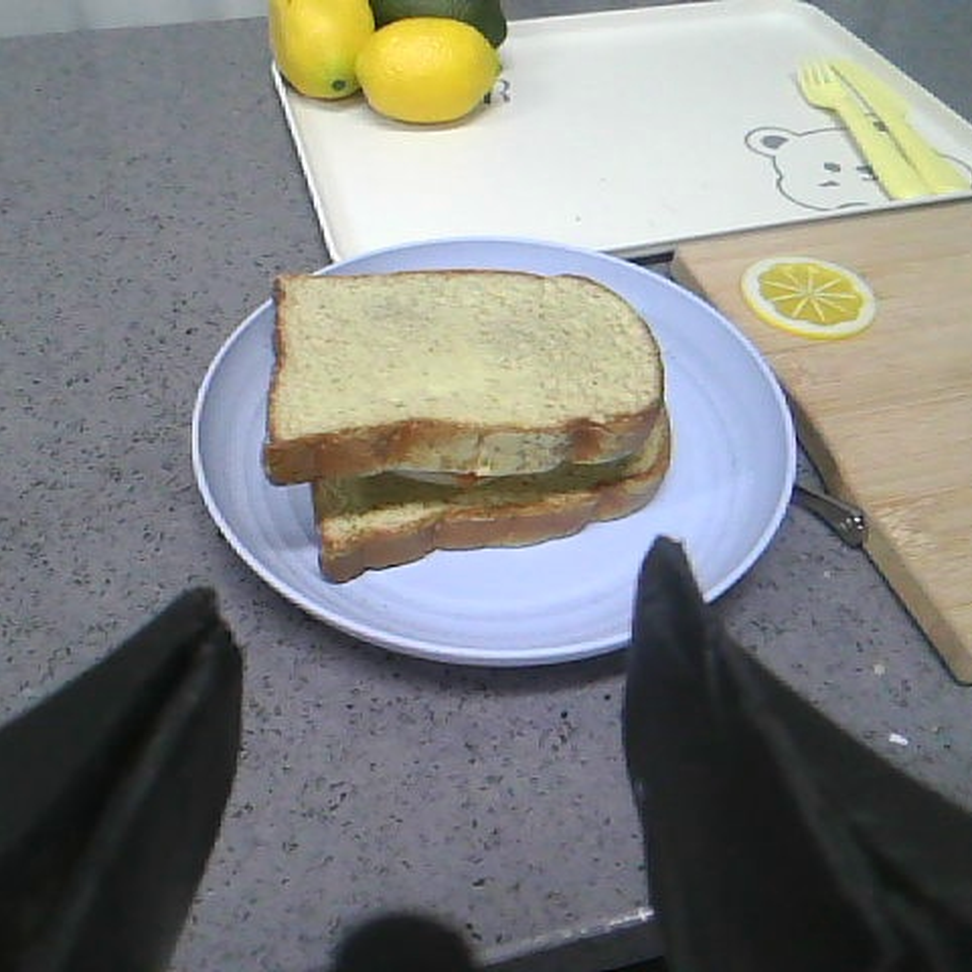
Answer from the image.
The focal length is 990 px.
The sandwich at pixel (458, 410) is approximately 14 centimeters in width.
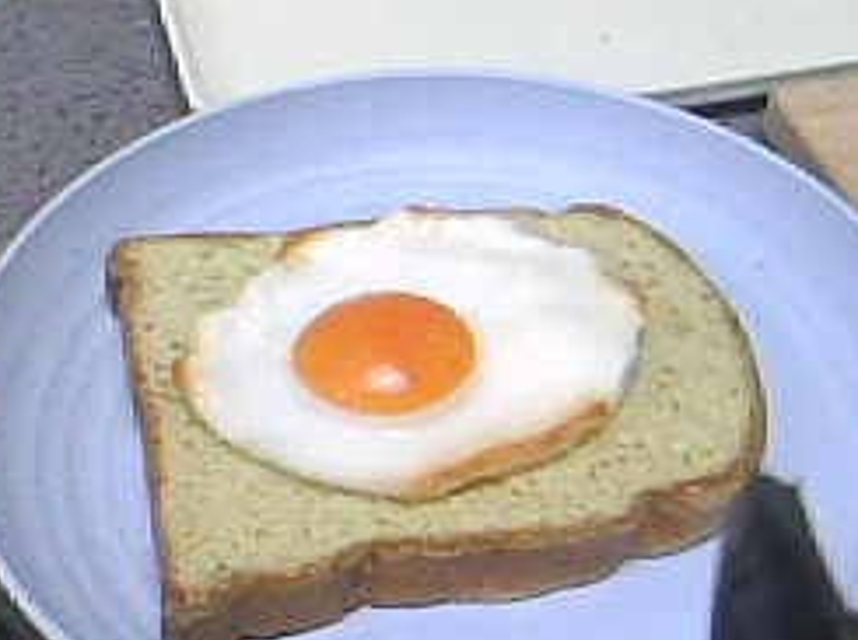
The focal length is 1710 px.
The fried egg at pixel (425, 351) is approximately 10 centimeters in width.
